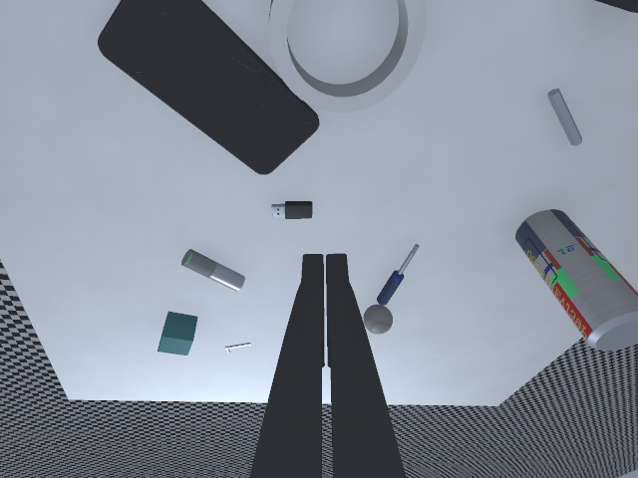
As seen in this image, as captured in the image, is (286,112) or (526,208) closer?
(286,112)

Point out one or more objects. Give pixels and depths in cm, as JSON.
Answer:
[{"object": "ball", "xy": [378, 319], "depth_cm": 43.6}, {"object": "plug", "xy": [293, 210], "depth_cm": 34.2}, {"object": "can", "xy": [581, 280], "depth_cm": 31.4}, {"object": "phone", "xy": [208, 78], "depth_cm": 25.6}, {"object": "battery", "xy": [212, 270], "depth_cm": 37.4}, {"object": "screwdriver", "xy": [395, 280], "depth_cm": 41.4}]

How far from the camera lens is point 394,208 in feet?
1.18

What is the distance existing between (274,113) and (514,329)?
461 mm

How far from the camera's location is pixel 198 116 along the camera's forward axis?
0.898 feet

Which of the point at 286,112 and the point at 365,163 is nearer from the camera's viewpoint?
the point at 286,112

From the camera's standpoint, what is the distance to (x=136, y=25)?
0.23 m

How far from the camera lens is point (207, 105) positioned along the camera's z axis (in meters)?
0.27

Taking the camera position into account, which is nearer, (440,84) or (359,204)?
(440,84)

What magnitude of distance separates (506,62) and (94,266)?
1.363 feet

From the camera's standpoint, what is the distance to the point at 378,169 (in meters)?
0.33

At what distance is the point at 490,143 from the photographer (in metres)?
0.32

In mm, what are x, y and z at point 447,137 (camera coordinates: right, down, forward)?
(108, -85, 312)

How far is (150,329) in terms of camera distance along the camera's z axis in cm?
45.8

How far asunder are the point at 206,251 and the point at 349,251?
0.485 feet

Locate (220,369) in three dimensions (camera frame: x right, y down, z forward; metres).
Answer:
(-0.143, 0.191, 0.539)

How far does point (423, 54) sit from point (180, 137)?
0.634 feet

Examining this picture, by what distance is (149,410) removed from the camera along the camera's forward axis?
2.11 m
